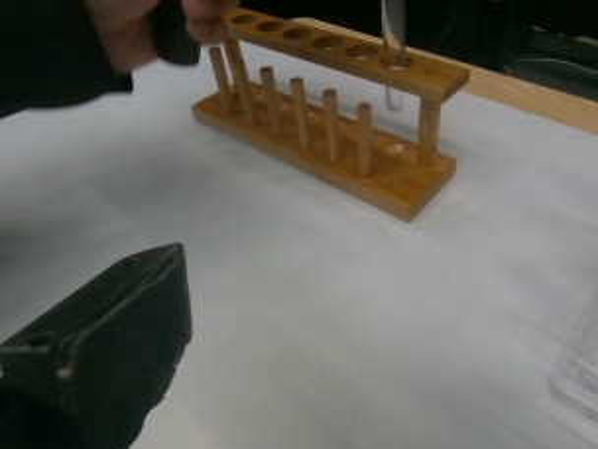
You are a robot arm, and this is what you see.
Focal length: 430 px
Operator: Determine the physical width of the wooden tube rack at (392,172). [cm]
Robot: I'd say 10.4 centimeters.
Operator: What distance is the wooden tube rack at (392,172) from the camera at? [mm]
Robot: Maybe 316 millimeters.
